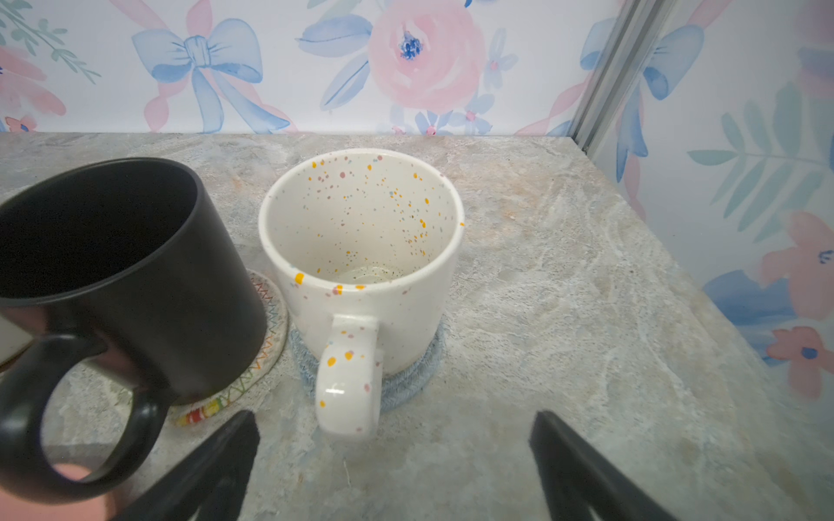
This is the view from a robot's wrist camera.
* **the black cup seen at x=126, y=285 relative to gripper:** 98 millimetres left / 34 millimetres up / 27 millimetres forward
* **end effector lateral offset to the speckled mug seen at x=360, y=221:** 25 millimetres left
* **vertical end effector jog to the speckled mug in wrist frame:** 26 millimetres up
* **end effector to the speckled mug axial:** 111 millimetres
